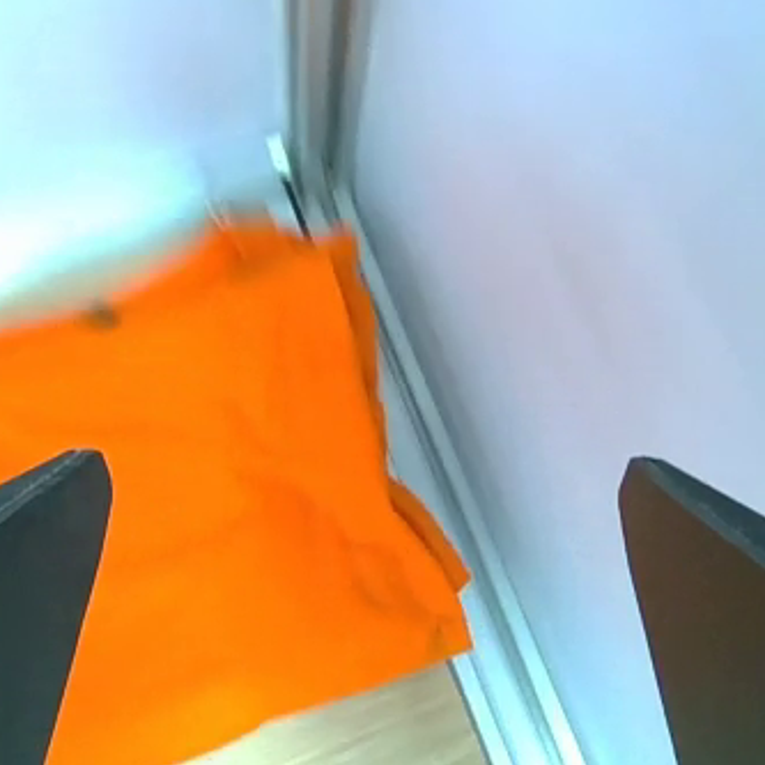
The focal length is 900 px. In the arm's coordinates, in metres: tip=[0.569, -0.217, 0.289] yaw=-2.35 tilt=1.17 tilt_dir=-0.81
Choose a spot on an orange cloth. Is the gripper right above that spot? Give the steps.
Orange cloth: at (274, 582)
Spot straight below the gripper: (320, 579)
Error right in the picture ~ -0.021 m
Error up in the picture ~ -0.002 m
Picture right, in the arm's axes = (cos(yaw), sin(yaw)) = (cos(-2.35), sin(-2.35)) = (-0.703, -0.711)
Picture up, in the arm's axes = (-sin(yaw), cos(yaw)) = (0.711, -0.703)
Move = error right * picture right + error up * picture up = -0.021 * (-0.703, -0.711) + (-0.002) * (0.711, -0.703) = (0.013, 0.016) m
Goal = tip + move = (0.569, -0.217) + (0.013, 0.016) = (0.582, -0.201) m
Length of the move = sqrt(0.013**2 + 0.016**2) = 0.021 m
Lined up (within 0.02 m)? 0.021 >= 0.02, so no
